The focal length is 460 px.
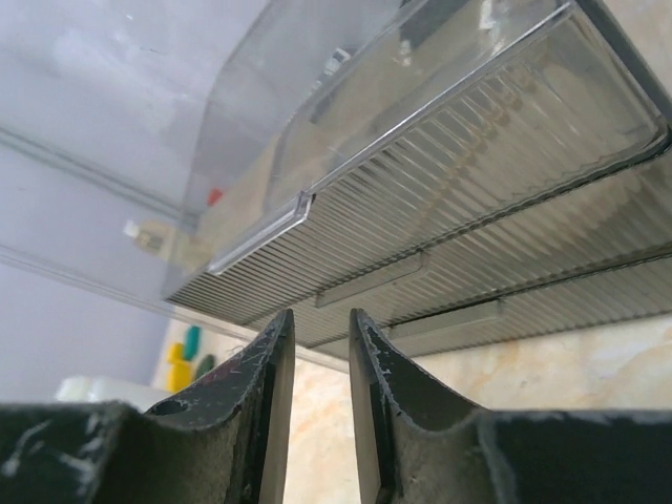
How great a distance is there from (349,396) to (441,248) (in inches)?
8.19

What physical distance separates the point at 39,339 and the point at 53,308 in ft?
0.185

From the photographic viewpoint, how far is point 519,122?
0.113 m

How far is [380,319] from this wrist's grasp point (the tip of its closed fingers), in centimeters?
9.9

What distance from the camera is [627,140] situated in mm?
113

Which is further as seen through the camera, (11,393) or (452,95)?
(11,393)

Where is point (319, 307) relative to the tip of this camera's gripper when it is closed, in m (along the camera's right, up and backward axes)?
(-0.004, -0.006, -0.078)

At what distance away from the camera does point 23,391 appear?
2.307 ft

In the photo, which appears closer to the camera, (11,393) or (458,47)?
(458,47)

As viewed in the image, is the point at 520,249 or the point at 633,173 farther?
the point at 520,249

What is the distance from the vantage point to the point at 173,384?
607 mm

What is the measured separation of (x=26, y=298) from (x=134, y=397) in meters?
0.385

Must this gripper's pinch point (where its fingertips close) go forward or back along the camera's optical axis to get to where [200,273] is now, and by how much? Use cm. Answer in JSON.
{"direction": "forward", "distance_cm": 6.8}

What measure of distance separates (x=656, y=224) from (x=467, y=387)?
0.151 meters

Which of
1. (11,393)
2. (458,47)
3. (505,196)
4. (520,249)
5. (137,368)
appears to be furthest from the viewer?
(137,368)

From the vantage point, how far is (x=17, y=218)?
0.775 meters

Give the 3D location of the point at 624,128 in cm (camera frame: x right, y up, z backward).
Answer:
(7.0, 3.0, -11.0)

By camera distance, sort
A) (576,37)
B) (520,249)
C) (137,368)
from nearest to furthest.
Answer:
(576,37), (520,249), (137,368)

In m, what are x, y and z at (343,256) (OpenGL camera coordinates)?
(0.003, -0.002, -0.186)

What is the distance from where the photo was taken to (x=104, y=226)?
34.11 inches

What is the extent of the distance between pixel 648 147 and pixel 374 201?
7.6cm

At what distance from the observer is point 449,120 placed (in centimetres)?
11.5

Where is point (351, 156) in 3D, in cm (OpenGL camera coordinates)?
(0.5, 2.8, -13.5)

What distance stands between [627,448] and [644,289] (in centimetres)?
17.3

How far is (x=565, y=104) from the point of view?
0.106 metres

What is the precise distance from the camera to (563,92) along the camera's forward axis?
103 mm

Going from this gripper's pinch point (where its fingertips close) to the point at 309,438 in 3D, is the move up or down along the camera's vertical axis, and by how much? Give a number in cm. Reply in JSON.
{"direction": "down", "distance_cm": 12.8}
